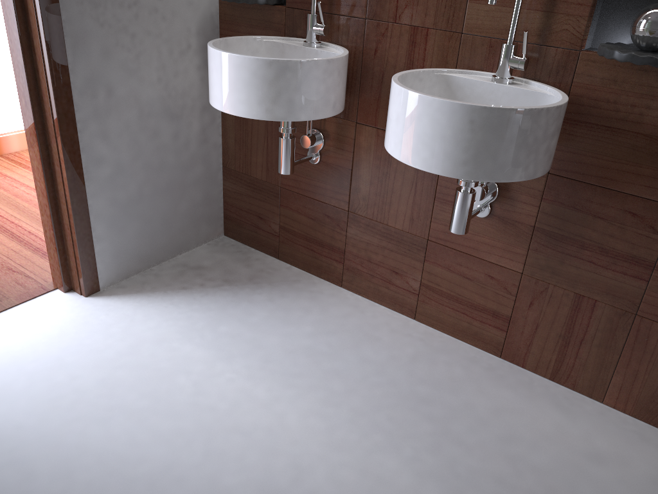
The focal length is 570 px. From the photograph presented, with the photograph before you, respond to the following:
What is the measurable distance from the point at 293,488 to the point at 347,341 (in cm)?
60

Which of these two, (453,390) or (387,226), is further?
(387,226)

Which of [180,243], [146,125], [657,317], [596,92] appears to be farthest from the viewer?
[180,243]

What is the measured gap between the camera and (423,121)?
1262 mm

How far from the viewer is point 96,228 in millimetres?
1936

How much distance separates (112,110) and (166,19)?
36 cm

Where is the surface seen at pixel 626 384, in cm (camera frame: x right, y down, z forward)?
(84, 39, 162)

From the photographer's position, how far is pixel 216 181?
2329mm

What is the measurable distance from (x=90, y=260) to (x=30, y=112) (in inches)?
20.4

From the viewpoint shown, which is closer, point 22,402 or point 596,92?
point 596,92

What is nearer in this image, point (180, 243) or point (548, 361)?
point (548, 361)

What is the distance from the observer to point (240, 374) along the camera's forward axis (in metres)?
1.69

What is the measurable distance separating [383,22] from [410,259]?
752mm

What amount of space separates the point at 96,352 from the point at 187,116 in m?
0.90

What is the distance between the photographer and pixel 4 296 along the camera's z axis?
1955 mm

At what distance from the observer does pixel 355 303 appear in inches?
81.5

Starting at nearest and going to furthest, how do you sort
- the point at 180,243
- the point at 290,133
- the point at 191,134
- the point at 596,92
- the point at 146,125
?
1. the point at 596,92
2. the point at 290,133
3. the point at 146,125
4. the point at 191,134
5. the point at 180,243

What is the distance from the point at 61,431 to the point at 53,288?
711mm

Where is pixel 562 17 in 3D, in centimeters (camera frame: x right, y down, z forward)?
(57, -56, 140)

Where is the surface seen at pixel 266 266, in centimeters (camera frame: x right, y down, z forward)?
(-25, 8, 226)

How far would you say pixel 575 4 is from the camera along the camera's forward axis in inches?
54.0

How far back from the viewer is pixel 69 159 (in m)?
1.77

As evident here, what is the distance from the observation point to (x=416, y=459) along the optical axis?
145cm
